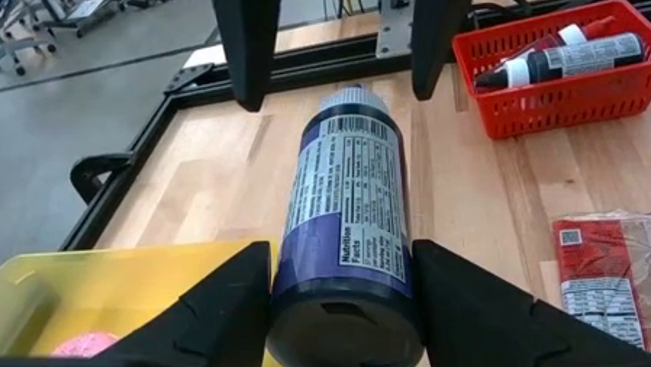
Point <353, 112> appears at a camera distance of 13.9 cm.
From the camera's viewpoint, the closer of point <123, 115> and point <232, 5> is point <232, 5>.
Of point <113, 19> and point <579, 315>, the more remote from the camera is point <113, 19>.
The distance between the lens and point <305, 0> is 327.3 cm.
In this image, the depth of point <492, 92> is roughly 38.4 cm.
